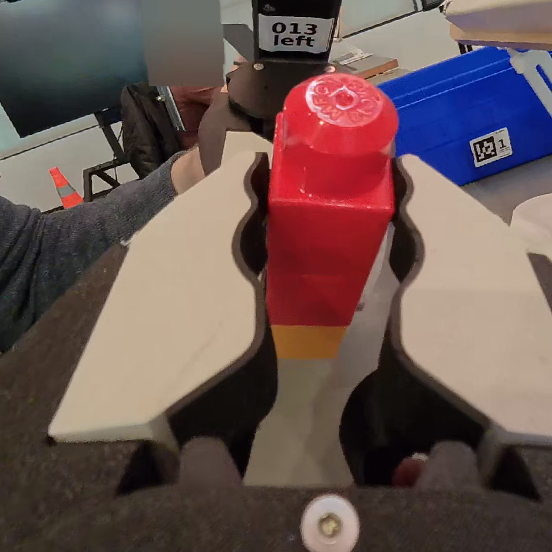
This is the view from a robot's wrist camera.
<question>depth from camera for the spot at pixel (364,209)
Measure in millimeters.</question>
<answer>The depth is 111 mm.</answer>
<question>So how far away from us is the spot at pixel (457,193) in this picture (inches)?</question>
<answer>Depth: 4.1 in.</answer>
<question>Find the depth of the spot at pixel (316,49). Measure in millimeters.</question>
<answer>It's 249 mm away.</answer>
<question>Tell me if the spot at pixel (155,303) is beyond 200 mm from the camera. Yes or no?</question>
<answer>no</answer>
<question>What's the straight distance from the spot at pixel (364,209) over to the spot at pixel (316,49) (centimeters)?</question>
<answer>Just about 17.8 cm.</answer>
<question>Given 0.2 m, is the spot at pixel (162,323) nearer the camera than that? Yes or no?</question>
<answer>yes</answer>
